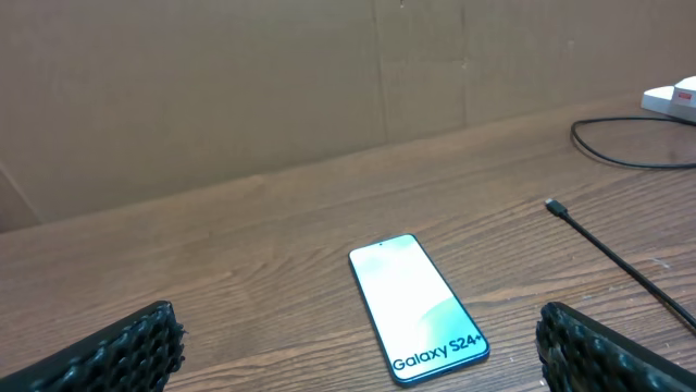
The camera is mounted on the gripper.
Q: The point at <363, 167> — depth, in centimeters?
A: 57.7 centimeters
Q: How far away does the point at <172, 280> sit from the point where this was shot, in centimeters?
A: 40.5 centimeters
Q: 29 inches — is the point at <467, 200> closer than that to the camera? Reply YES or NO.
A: YES
